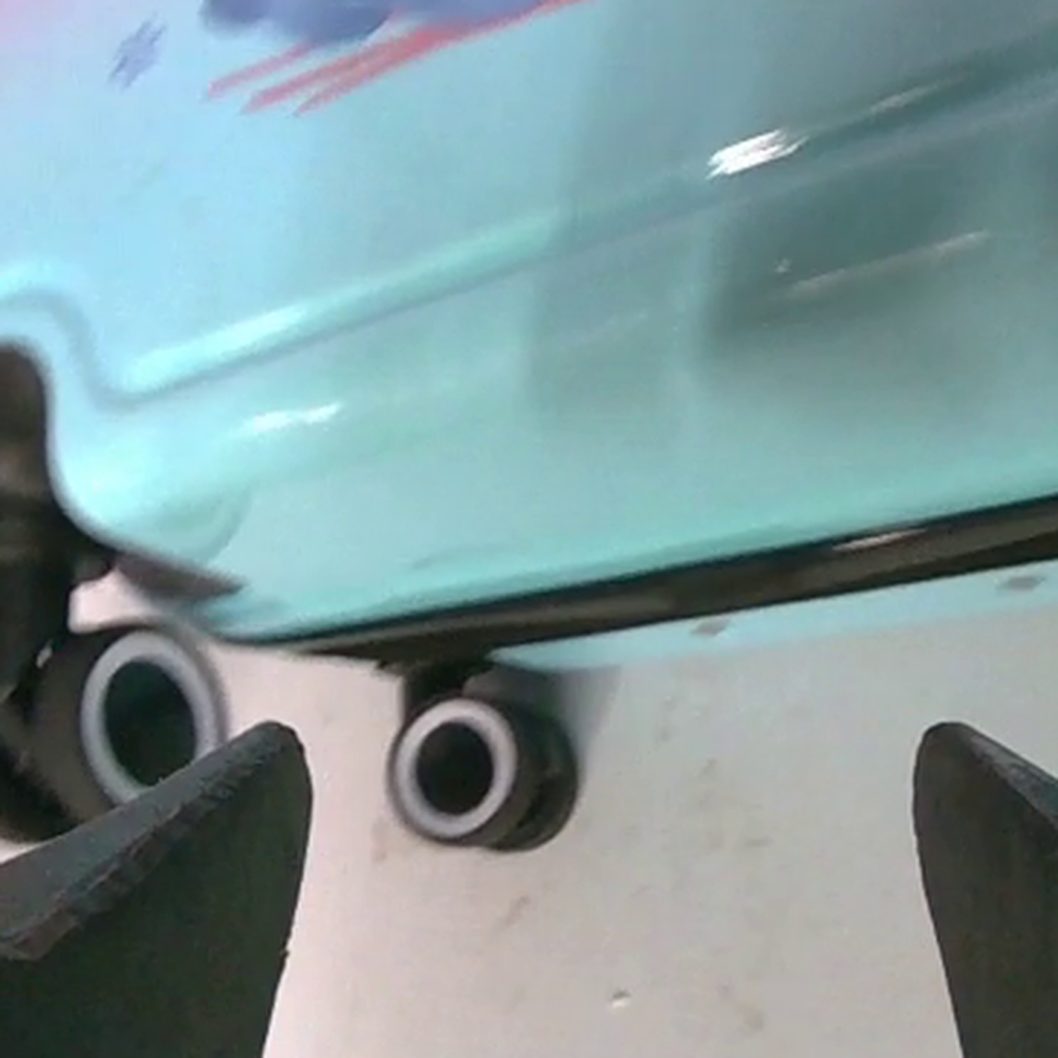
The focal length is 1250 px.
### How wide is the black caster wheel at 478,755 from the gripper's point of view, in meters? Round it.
About 0.07 meters

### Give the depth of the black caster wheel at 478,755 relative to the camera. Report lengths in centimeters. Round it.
About 44 centimeters

